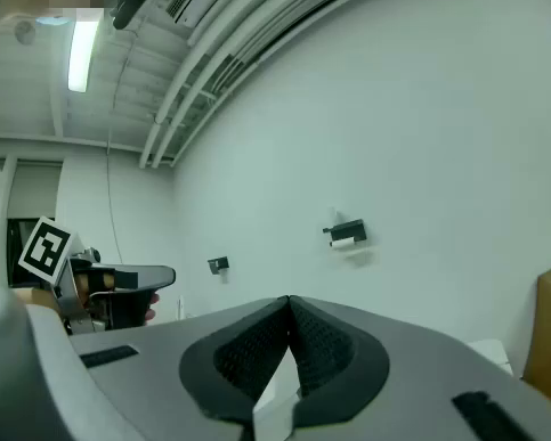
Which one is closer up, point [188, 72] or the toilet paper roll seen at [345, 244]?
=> toilet paper roll seen at [345, 244]
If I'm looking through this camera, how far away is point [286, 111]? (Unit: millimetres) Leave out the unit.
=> 1013
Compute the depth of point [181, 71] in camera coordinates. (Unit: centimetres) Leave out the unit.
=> 104.7
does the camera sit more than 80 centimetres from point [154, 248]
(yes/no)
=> yes
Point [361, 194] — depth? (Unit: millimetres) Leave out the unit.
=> 751
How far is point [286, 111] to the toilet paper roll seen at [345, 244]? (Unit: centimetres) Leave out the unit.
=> 91.1
